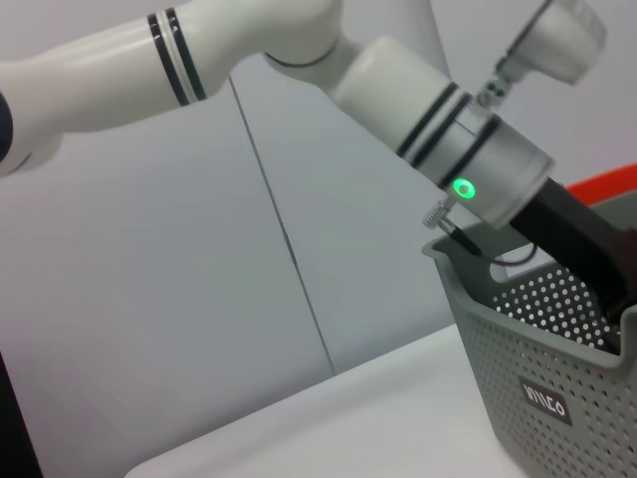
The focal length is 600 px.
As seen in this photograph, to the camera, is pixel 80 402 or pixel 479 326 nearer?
pixel 479 326

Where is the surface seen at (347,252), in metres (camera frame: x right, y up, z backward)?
(0.033, -0.017, -0.871)

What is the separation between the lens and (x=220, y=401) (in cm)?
84.5

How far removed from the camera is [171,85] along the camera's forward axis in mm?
425

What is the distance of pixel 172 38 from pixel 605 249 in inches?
13.05

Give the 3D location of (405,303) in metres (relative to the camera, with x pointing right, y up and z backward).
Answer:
(0.120, -0.094, -0.899)

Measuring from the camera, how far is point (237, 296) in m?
0.837

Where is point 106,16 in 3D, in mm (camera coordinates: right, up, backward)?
(-272, 279, -756)

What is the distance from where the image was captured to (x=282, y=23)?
1.382 feet

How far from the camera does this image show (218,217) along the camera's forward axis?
81.9 cm

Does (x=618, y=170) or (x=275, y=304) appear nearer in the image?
(x=618, y=170)

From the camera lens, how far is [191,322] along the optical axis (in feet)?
2.705

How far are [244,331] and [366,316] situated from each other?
180 mm

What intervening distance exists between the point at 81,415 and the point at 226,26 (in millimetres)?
597

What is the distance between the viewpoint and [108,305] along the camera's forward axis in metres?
0.796

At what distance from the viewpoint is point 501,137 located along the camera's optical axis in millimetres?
417

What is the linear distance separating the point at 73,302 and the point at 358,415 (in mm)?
394

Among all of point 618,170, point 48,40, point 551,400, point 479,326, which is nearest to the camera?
point 551,400

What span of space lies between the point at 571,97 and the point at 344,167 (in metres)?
0.310

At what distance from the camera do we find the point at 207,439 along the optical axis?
77.6cm

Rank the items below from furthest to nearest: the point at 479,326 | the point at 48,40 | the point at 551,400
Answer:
the point at 48,40, the point at 479,326, the point at 551,400

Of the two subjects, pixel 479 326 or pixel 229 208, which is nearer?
pixel 479 326

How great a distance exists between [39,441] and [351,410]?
414mm
